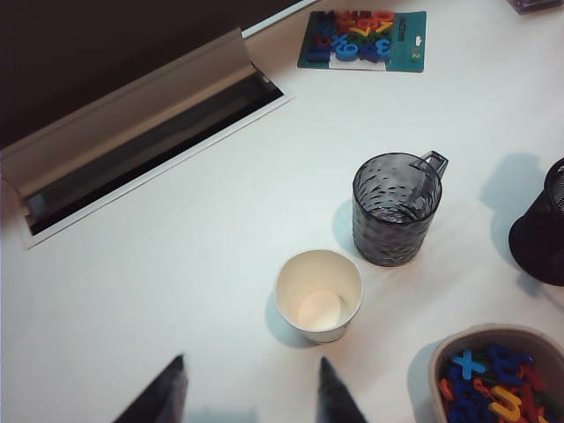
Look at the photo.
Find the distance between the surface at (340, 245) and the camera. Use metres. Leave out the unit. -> 0.440
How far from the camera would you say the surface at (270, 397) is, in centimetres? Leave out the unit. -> 37.1
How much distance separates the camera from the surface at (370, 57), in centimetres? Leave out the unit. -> 57.6
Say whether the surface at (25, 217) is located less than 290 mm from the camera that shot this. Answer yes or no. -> no
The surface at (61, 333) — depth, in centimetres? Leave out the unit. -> 42.6
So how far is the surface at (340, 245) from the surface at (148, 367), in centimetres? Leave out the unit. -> 23.2
